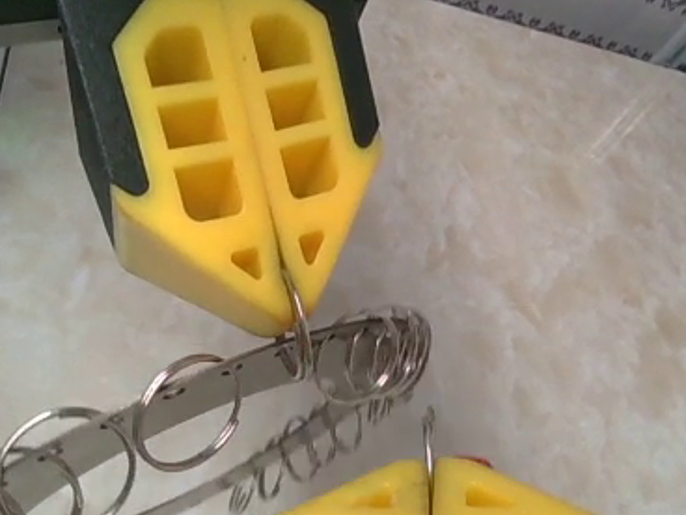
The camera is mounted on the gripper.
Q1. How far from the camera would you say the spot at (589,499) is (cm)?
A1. 46.5 centimeters

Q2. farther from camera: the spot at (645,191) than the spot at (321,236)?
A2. yes

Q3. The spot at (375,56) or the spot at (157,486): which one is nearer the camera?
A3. the spot at (157,486)

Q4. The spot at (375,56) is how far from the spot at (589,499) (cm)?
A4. 38.8 centimeters

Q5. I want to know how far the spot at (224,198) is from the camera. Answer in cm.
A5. 14.0 centimeters

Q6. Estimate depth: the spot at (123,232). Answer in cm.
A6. 13.4 centimeters

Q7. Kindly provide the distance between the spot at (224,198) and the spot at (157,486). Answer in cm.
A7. 27.8 centimeters

